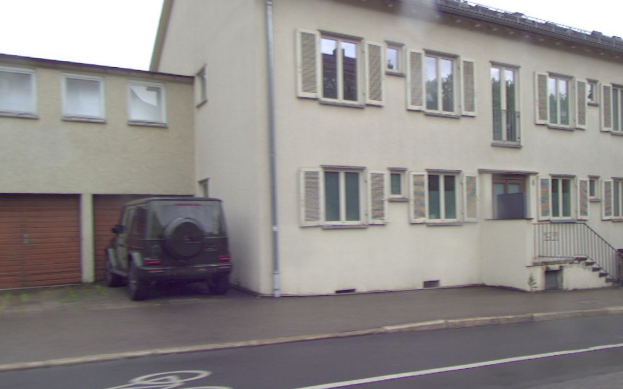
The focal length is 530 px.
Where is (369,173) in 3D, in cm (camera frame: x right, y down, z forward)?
(133, -45, 1214)

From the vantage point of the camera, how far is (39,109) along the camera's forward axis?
515 inches

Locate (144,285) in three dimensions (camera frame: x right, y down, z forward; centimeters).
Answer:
(-310, 163, 973)

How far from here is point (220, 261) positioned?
10.5m

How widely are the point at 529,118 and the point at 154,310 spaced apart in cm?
1135

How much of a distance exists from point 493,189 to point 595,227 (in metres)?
4.97

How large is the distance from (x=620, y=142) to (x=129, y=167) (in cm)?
1505

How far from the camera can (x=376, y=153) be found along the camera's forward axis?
12.3 metres

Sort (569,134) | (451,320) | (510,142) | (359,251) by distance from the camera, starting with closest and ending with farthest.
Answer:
(451,320), (359,251), (510,142), (569,134)

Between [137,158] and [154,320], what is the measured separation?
573 centimetres

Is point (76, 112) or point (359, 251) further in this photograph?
point (76, 112)

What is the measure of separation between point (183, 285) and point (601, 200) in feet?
42.6

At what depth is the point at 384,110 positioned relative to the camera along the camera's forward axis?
41.1 ft

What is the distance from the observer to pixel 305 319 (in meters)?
11.2

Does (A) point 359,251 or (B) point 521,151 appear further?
(B) point 521,151

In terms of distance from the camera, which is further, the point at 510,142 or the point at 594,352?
the point at 594,352

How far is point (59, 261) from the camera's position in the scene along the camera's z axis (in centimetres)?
1329

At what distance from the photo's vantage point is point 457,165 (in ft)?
44.6

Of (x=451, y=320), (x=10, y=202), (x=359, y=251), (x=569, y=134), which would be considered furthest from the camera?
(x=569, y=134)

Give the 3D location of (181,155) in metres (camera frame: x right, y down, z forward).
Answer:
(-3.60, -1.04, 14.69)

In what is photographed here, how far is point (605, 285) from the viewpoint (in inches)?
519

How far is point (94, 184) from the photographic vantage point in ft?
44.4

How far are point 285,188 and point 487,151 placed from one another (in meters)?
6.07
